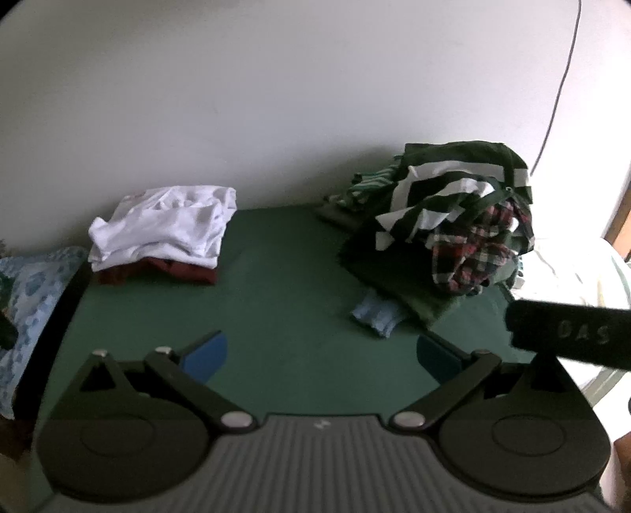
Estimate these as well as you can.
* **depth reading for the spot at pixel (324, 60):** 44.0cm
* **farther target (the spot at pixel (238, 394), the spot at pixel (223, 227)):** the spot at pixel (223, 227)
* **closer to viewer the spot at pixel (517, 149) vs the spot at pixel (82, 157):** the spot at pixel (82, 157)
* **3D dist the spot at pixel (324, 60) to the spot at pixel (517, 149):** 50.7cm
